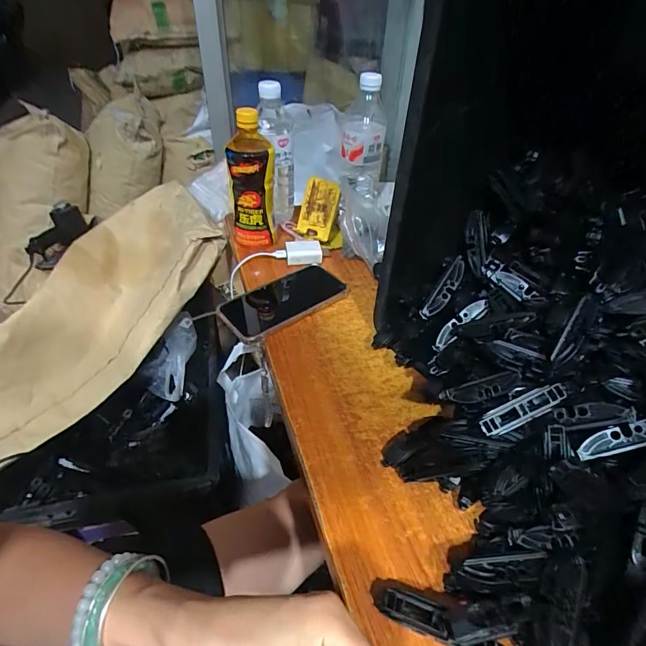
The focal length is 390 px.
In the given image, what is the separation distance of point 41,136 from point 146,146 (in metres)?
0.295

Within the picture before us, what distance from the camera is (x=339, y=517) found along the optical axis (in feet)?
1.071

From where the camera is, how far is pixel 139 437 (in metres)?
0.746

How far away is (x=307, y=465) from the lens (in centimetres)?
35.8

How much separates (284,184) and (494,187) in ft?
1.164

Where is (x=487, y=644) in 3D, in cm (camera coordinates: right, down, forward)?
(10.6, 20.7, 25.1)

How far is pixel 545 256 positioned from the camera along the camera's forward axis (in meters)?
0.375

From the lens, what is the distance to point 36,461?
0.706m

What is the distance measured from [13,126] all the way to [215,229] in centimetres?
106.2

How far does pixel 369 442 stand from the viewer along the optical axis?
37.9 centimetres

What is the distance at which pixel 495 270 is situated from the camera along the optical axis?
1.316ft

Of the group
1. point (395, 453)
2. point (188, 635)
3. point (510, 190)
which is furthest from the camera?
point (510, 190)

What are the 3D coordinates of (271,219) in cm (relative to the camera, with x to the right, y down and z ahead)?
(-8.0, -16.2, 60.6)

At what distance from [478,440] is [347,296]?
0.886ft

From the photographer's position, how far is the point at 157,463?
69.2 cm

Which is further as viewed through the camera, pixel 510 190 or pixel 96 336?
pixel 96 336

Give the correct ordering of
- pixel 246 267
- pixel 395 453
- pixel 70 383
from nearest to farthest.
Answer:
pixel 395 453 < pixel 246 267 < pixel 70 383

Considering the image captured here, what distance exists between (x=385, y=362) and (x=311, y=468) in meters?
0.157

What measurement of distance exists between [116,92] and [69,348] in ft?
5.008

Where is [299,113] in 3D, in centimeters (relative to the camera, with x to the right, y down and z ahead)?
(-6.8, -60.7, 113.2)

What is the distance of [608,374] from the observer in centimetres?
31.4

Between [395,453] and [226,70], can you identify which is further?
[226,70]

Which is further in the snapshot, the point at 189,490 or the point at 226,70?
the point at 226,70
